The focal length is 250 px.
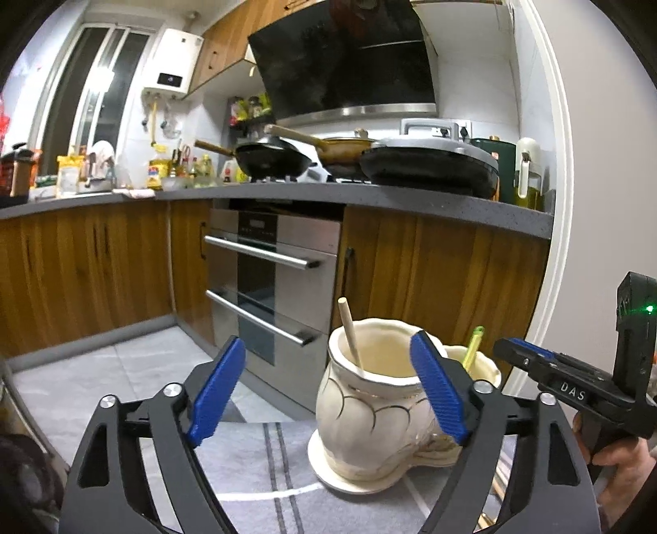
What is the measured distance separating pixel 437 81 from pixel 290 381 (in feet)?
4.277

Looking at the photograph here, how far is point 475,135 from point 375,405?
3.458 feet

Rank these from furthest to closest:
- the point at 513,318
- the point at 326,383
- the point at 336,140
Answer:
the point at 336,140 > the point at 513,318 > the point at 326,383

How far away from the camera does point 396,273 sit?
0.507 metres

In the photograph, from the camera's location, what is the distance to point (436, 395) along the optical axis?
0.270 feet

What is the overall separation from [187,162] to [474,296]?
1723mm

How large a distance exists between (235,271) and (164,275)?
694mm

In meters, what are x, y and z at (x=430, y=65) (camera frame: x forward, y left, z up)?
(0.683, -0.397, 0.801)

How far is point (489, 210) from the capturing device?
359mm

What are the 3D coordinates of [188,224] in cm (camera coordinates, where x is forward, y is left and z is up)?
(100.6, 63.5, 21.0)

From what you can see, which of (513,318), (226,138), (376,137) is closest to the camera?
(513,318)

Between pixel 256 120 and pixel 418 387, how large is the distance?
1.616 meters

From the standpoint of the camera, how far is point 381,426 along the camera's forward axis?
0.136 meters

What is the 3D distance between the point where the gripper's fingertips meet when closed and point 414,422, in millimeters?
88

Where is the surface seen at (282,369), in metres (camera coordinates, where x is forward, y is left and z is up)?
(0.773, 0.151, -0.320)

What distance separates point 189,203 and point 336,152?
2.255 ft

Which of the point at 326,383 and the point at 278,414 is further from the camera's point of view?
the point at 278,414

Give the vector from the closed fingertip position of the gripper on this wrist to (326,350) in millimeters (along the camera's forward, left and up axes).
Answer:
(517, 5, -174)

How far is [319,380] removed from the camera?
0.684 meters

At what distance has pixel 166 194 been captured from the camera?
103.8 centimetres

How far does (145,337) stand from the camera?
112.0 cm

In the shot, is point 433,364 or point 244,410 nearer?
point 433,364

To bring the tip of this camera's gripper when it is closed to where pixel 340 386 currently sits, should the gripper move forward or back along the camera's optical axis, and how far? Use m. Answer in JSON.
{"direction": "forward", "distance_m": 0.022}

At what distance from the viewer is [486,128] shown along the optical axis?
0.746 meters

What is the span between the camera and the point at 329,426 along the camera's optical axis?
0.155 m

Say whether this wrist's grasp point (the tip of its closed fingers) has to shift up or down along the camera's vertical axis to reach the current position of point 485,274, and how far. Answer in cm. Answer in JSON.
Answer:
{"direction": "up", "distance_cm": 2.9}

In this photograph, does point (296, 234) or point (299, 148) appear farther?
point (299, 148)
